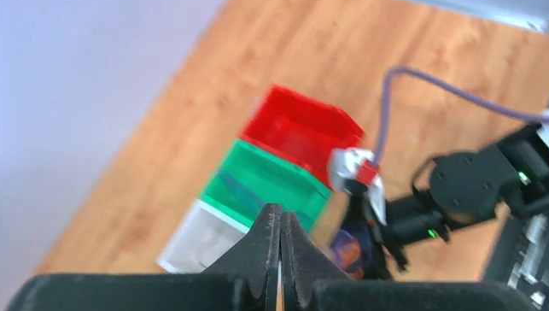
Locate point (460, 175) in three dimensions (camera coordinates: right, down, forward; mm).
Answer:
(177, 19, 344)

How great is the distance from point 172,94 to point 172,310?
82.2 cm

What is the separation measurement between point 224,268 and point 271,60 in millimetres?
744

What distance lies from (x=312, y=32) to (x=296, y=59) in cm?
7.3

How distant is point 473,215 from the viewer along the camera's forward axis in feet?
1.12

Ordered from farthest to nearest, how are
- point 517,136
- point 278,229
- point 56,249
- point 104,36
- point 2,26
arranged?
point 56,249 > point 104,36 > point 2,26 > point 517,136 > point 278,229

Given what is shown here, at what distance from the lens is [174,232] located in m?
0.68

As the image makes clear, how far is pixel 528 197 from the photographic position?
0.35m

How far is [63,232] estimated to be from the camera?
73.5 cm

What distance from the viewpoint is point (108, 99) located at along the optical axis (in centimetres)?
71.5

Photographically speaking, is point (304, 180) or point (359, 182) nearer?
point (359, 182)

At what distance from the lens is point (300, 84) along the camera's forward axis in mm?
749

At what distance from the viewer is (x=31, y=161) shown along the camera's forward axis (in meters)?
0.63

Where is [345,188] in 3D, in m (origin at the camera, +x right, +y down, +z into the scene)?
(0.072, 0.034, 0.372)

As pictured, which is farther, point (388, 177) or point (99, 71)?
point (99, 71)

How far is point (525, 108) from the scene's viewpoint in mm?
623

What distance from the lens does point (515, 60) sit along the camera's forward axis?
2.174 feet

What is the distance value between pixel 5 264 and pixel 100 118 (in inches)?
12.20

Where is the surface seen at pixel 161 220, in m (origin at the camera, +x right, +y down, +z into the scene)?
(-0.212, 0.124, 0.695)

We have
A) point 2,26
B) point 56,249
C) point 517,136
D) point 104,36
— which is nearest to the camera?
point 517,136

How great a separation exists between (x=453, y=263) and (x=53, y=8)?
0.72 m

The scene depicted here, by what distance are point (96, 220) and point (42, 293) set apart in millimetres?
778

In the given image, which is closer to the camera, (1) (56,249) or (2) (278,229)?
(2) (278,229)
